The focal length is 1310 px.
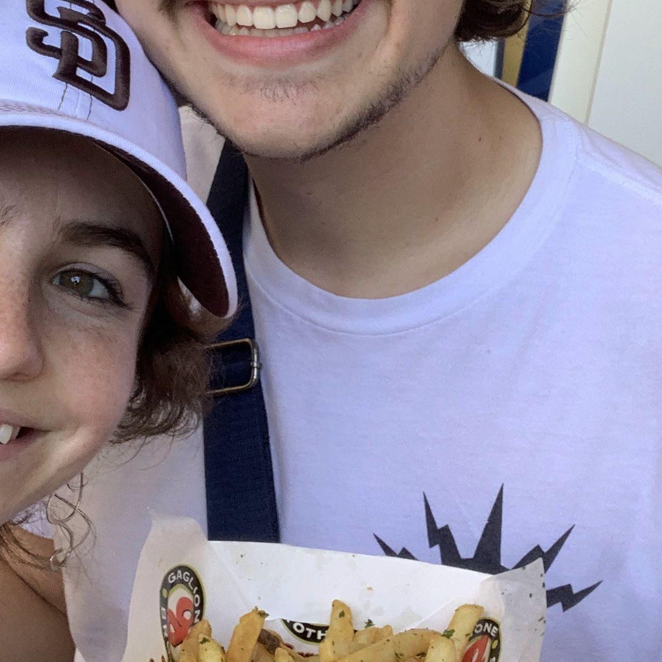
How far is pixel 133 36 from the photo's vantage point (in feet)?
4.73

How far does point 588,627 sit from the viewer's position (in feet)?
5.19

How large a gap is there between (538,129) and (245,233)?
1.36 ft

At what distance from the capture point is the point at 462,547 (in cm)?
159

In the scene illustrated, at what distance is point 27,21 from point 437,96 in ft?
1.84

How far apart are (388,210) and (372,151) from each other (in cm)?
8

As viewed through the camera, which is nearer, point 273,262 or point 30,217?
point 30,217

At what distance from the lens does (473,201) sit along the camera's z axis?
165 centimetres

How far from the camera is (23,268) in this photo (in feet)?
4.13

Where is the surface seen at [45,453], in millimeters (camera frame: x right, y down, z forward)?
(-274, 116, 1281)

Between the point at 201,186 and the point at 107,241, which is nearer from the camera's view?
the point at 107,241

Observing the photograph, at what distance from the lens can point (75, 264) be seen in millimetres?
1312

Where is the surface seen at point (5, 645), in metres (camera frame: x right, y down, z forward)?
(-0.45, 0.43, 1.85)

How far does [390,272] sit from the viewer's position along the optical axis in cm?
163

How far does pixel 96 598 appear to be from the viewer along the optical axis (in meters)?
1.77

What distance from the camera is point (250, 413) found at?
1.61 meters

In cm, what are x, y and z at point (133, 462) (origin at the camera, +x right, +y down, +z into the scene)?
(-25, 17, 172)

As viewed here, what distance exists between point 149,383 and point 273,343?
8.0 inches

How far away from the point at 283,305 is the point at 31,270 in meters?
0.47

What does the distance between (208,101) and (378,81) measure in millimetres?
197
